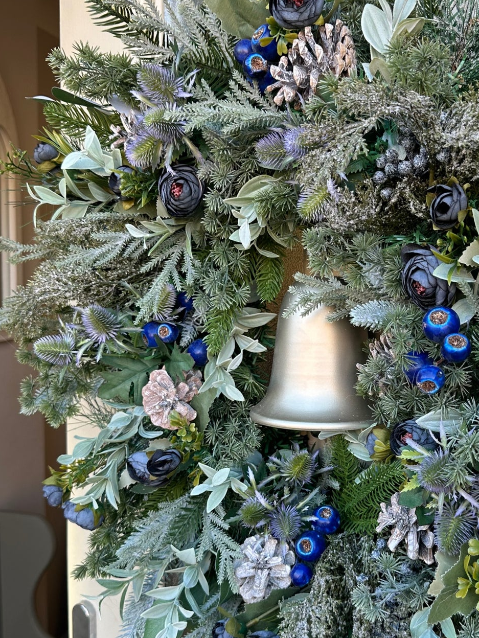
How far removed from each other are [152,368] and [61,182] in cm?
22

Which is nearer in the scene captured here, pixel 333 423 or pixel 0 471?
pixel 333 423

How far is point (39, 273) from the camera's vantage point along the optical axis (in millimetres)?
637

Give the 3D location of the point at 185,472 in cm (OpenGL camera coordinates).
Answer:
(-6, -16, -62)

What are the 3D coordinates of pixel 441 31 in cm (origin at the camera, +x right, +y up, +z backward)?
(17, 23, -49)

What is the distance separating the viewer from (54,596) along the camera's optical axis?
2697 mm

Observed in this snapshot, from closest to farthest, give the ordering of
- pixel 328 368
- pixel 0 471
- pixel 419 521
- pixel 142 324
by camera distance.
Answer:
pixel 419 521 → pixel 328 368 → pixel 142 324 → pixel 0 471

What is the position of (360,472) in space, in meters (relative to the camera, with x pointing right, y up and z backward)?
(0.12, -0.15, -0.58)

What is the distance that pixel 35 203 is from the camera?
2.81 feet

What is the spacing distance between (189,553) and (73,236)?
34 cm

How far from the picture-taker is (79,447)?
65 centimetres

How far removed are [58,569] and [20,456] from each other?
0.55 m

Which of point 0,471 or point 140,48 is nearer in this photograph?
point 140,48

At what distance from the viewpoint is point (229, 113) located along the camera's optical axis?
0.51m

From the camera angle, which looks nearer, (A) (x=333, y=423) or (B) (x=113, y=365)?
(A) (x=333, y=423)

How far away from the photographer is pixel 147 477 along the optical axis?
1.89 feet

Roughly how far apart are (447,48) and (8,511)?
2436 mm

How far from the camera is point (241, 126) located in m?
0.51

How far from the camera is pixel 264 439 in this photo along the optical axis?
2.18 feet

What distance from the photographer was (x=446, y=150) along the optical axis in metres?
0.43

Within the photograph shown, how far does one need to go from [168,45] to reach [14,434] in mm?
2405

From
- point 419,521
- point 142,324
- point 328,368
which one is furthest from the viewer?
point 142,324

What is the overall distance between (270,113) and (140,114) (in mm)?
138
